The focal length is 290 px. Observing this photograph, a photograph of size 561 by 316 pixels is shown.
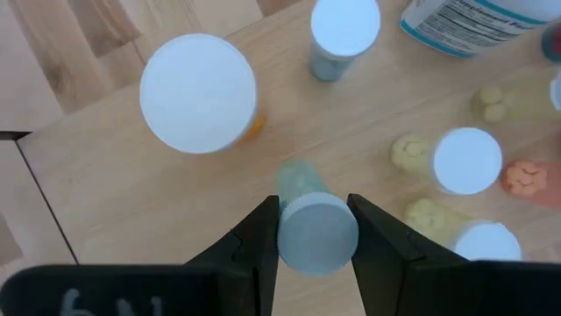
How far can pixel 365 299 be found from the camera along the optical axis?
8.6cm

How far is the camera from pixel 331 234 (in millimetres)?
88

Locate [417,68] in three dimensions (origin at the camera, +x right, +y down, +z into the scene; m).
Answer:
(0.079, -0.054, 0.166)

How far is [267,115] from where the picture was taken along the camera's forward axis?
0.17m

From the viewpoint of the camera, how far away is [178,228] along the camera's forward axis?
0.596ft

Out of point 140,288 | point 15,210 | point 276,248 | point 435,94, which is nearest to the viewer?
point 140,288

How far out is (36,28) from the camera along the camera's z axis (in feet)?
0.72

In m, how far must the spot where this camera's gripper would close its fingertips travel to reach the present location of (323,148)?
0.07

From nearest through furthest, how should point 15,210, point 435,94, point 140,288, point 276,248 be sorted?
1. point 140,288
2. point 276,248
3. point 435,94
4. point 15,210

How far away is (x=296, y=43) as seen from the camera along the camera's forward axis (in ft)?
0.55

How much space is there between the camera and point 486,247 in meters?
0.11

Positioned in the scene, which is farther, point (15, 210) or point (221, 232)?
point (15, 210)

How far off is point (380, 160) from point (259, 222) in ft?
0.37

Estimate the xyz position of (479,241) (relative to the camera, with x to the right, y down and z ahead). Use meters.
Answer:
(0.078, 0.032, 0.111)

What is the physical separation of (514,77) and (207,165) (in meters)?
0.19

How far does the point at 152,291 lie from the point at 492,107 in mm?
188

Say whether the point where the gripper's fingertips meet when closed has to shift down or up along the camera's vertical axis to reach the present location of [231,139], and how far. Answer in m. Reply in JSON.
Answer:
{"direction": "up", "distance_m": 0.027}

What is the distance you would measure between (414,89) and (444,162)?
0.240ft

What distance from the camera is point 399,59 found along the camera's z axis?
6.53 inches

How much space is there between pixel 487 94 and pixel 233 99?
14.6 cm

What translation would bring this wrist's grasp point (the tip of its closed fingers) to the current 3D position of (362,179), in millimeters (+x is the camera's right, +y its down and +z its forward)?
(38, -7, 63)

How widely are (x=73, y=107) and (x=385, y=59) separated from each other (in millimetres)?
235

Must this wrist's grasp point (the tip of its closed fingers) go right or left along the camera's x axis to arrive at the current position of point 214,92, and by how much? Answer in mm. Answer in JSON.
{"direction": "left", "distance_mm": 36}

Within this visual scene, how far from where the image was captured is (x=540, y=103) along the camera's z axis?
0.12m

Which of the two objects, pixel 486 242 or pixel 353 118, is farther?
pixel 353 118

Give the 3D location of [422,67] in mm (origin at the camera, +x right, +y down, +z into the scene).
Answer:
(82, -55, 165)

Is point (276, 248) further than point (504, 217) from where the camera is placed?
No
